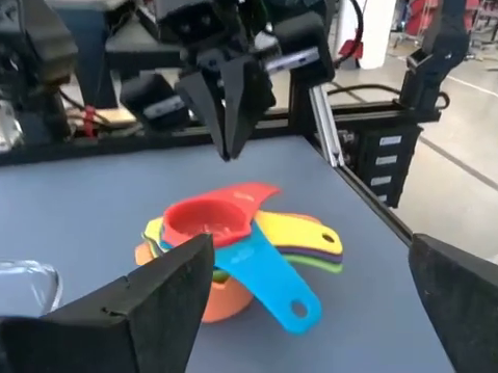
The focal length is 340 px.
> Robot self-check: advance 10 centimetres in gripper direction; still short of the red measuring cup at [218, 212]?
yes
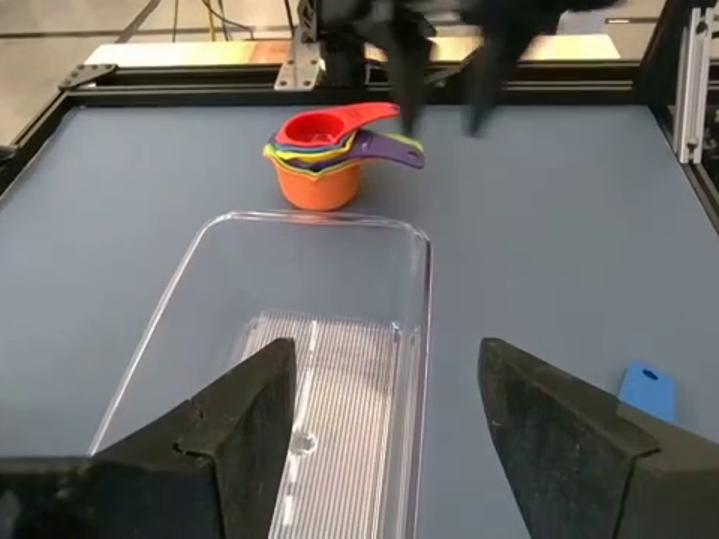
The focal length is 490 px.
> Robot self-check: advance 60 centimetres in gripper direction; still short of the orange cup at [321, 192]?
no
